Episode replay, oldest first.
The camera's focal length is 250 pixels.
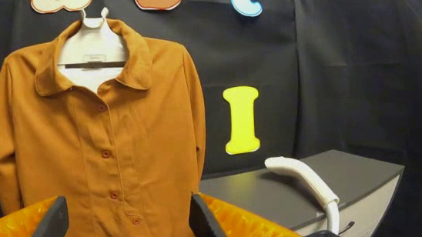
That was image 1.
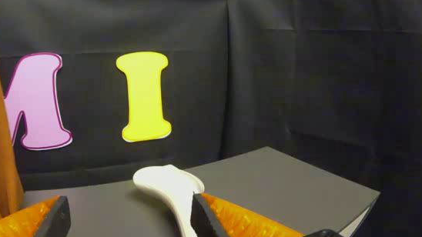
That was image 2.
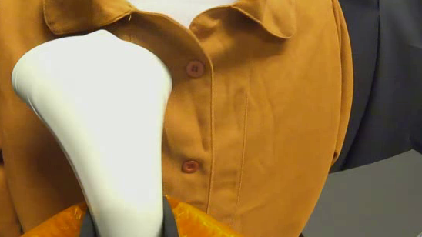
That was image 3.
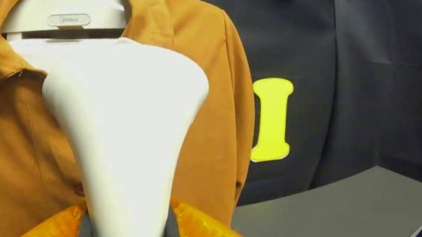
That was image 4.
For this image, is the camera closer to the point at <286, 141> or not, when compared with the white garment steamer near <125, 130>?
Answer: no
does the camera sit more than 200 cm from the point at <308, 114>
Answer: no
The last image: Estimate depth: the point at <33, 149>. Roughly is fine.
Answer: 21 cm
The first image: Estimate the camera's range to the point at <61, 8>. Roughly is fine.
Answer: 71 cm
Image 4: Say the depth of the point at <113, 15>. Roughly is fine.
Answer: 24 cm
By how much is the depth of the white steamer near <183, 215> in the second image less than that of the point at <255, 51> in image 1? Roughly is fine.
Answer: 83 cm
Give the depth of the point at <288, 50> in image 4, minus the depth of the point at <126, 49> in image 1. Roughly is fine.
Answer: 41 cm
